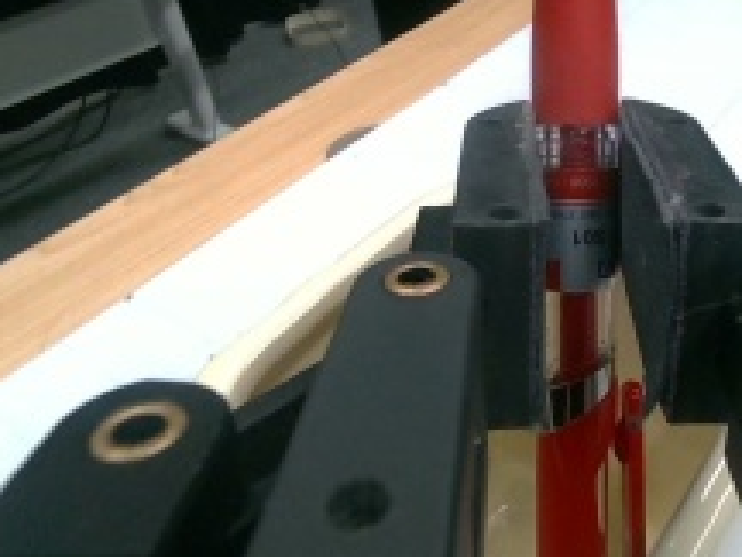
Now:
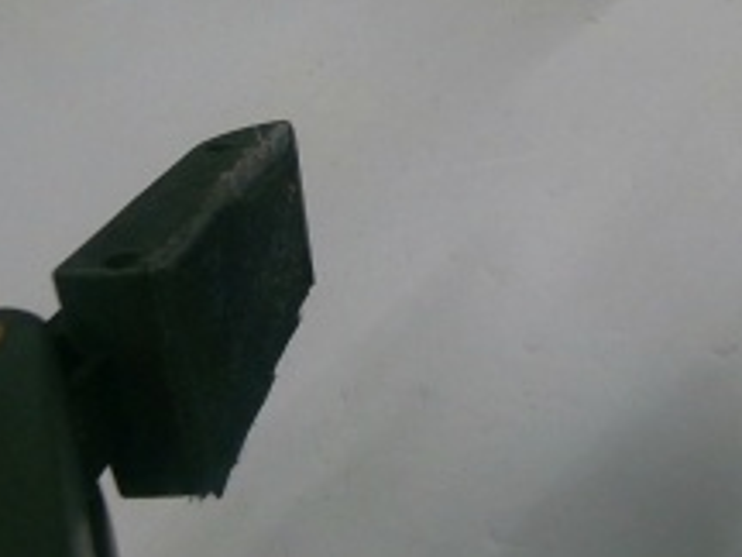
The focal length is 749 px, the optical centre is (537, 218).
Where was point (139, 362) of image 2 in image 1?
on the gripper
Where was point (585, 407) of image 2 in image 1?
out of view
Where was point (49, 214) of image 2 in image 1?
out of view
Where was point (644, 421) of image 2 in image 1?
out of view
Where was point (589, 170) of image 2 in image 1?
out of view
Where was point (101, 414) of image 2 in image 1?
on the gripper
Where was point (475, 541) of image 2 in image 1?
out of view
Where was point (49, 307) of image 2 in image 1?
out of view
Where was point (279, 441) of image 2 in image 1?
out of view
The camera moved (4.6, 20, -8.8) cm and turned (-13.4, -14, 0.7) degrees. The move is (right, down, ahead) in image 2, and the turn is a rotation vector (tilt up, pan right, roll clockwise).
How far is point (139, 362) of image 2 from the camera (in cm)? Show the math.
Match in image 1: it moves with the camera, so can't triangulate
Depth ≈ 7.2 cm
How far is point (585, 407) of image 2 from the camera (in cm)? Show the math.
Match in image 1: out of view, so can't triangulate
Depth ≈ 13.6 cm
